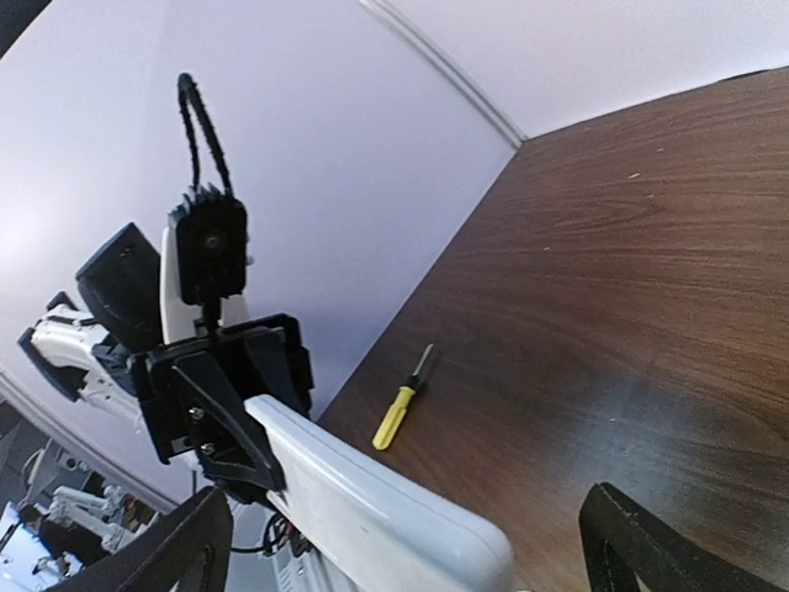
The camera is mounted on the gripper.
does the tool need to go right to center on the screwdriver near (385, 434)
no

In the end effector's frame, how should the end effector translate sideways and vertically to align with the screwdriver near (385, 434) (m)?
0.020 left; 0.255 down

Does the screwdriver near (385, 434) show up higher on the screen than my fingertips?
yes

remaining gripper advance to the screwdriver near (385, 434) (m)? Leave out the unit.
0.305

